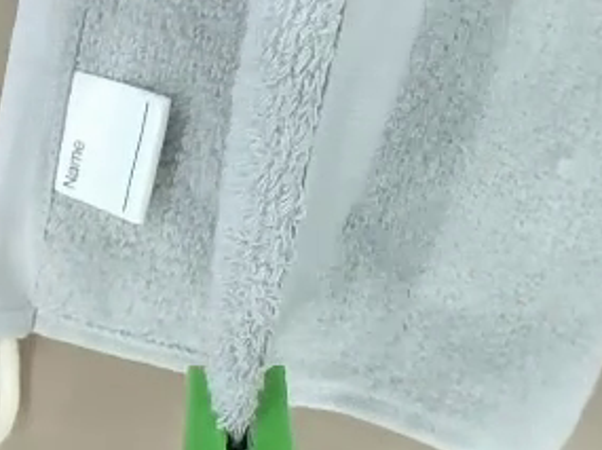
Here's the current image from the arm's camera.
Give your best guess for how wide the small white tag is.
24 millimeters, roughly.
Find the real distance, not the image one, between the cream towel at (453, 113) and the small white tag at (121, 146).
Close to 80 millimeters.
